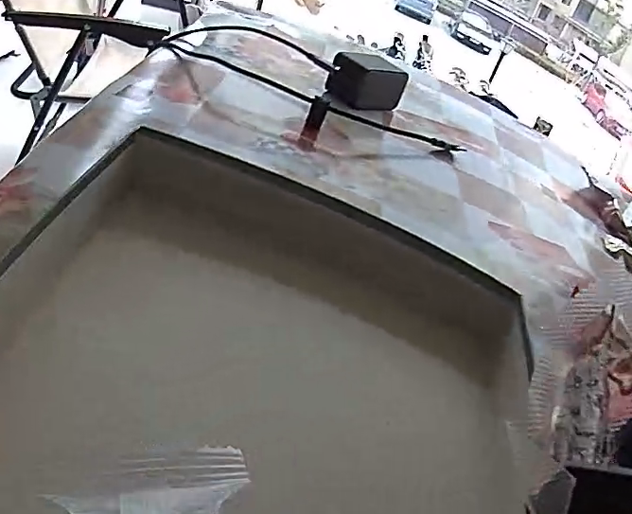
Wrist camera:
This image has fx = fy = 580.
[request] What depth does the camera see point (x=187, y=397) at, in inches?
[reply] Its depth is about 7.8 in.
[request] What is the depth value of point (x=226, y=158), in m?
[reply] 0.276 m, roughly.
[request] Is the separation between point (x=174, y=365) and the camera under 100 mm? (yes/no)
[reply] no
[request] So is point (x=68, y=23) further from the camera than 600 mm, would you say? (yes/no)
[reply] yes
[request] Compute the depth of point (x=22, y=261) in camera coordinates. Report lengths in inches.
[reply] The depth is 7.2 in.
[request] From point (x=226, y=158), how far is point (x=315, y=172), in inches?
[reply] About 4.1 in apart.
